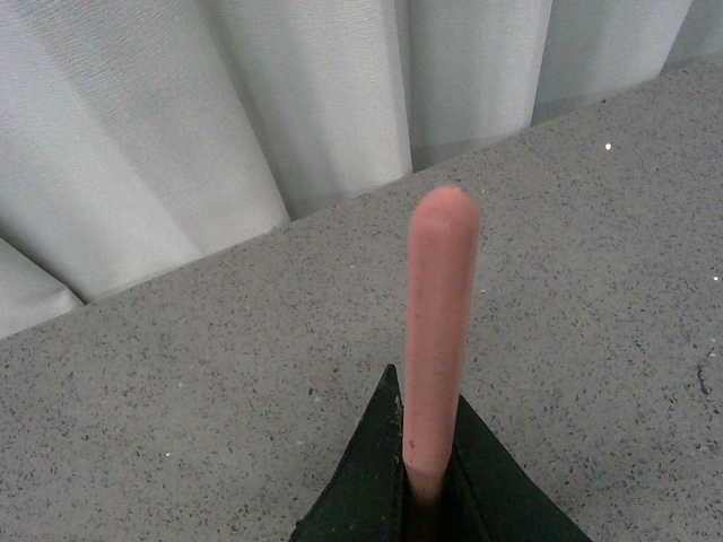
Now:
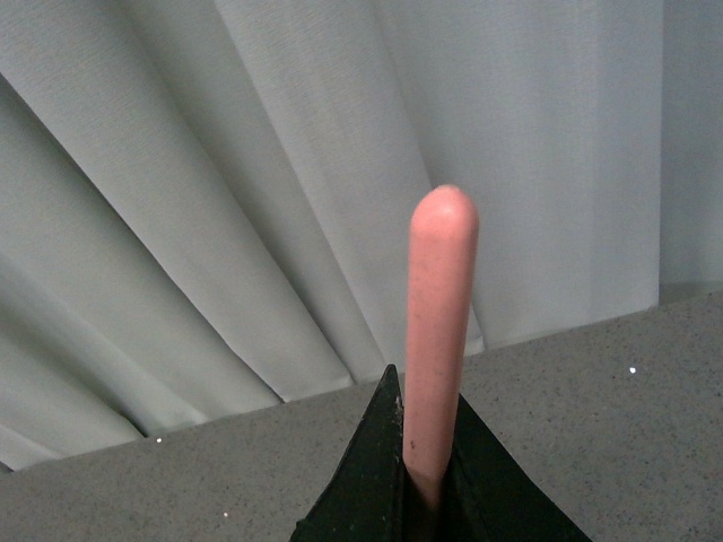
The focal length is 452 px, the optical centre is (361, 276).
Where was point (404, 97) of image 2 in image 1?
out of view
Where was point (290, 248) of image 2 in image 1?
out of view
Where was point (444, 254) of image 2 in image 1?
moved
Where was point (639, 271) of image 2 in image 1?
[234, 185]
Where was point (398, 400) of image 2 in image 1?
on the gripper
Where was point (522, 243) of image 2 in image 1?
[34, 156]
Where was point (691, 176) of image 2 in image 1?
[268, 54]
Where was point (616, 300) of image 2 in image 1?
[218, 225]
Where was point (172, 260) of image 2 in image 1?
out of view
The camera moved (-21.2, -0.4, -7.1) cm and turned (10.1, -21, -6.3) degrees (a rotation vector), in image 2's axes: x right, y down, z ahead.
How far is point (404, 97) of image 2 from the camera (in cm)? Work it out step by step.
Same point in image 1: out of view, so can't triangulate
Depth ~ 30.7 cm
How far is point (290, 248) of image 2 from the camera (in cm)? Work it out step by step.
Same point in image 1: out of view, so can't triangulate
Depth ~ 38.1 cm
